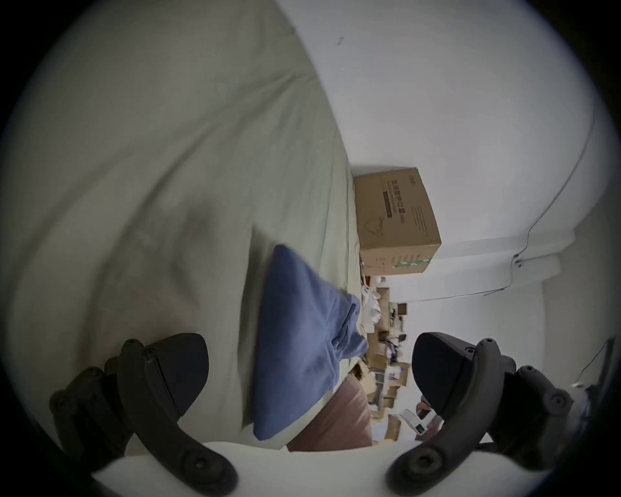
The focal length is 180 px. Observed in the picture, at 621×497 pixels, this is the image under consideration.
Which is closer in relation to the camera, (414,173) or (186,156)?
(186,156)

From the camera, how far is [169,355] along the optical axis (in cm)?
4.9

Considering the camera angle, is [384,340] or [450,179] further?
[384,340]

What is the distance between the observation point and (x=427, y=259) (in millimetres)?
1065

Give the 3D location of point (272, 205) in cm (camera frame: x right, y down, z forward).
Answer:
(-3.9, -4.4, 17.9)

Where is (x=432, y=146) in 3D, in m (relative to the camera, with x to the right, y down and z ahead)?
(0.800, -0.677, 0.907)

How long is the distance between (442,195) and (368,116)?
3.334ft

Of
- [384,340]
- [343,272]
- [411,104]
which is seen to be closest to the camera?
[343,272]

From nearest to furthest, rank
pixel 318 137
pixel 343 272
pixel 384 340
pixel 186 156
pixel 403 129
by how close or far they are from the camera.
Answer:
pixel 186 156 → pixel 318 137 → pixel 343 272 → pixel 403 129 → pixel 384 340

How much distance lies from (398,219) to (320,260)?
35.34 inches

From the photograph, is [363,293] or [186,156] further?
[363,293]

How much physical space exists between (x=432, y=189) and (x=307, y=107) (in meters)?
1.400

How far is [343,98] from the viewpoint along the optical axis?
73.7cm

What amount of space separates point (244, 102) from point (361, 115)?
0.973 meters

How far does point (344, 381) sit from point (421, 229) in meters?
0.889

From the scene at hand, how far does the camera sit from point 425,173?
3.739ft

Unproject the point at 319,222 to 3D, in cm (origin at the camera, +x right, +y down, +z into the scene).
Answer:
(1.6, -4.7, 32.3)

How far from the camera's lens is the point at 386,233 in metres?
1.015

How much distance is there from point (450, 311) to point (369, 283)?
8.652 feet

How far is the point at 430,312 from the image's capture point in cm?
282.4

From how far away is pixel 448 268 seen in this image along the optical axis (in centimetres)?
259.4

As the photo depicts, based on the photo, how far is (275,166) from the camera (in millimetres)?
189

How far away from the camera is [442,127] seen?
0.764 m
